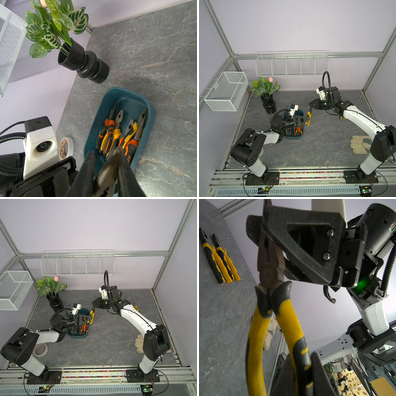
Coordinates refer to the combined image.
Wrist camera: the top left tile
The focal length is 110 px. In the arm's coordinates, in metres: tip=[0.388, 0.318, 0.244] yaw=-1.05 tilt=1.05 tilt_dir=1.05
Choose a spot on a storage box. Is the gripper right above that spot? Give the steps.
Storage box: at (116, 95)
Spot straight below the gripper: (171, 149)
Gap right in the image ≈ -0.120 m
Gap up in the image ≈ 0.146 m
Image right, in the arm's axes = (cos(yaw), sin(yaw)) = (cos(-1.05), sin(-1.05)) = (0.498, -0.867)
Image up, in the arm's axes = (-sin(yaw), cos(yaw)) = (0.867, 0.498)
Move = gap right · image right + gap up · image up = -0.120 · (0.498, -0.867) + 0.146 · (0.867, 0.498) = (0.067, 0.177) m
Goal = tip + move = (0.388, 0.318) + (0.067, 0.177) = (0.455, 0.495) m
Length of the move = √(0.067² + 0.177²) = 0.189 m
Lined up (within 0.02 m)? 0.189 ≥ 0.02, so no
